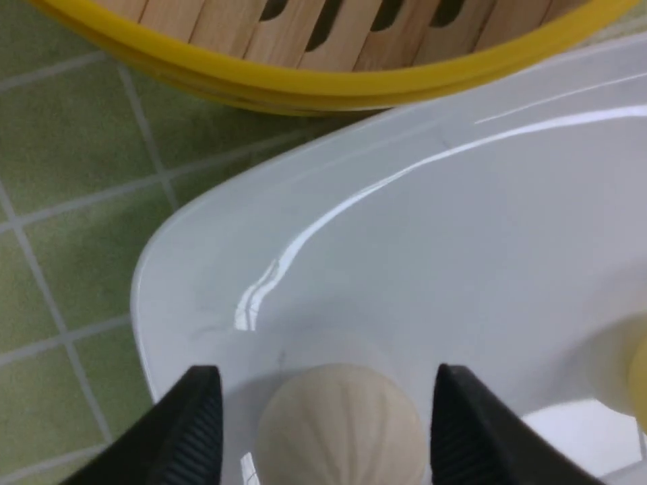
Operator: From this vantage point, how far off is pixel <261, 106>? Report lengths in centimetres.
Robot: 17.6 centimetres
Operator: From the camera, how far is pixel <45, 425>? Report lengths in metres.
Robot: 0.203 metres
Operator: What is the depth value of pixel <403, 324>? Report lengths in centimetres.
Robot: 20.5 centimetres
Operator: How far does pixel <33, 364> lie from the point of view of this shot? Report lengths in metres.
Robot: 0.199 metres
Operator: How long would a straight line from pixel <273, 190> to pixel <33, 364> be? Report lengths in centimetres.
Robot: 10.0 centimetres
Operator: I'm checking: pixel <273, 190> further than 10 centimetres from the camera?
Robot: yep
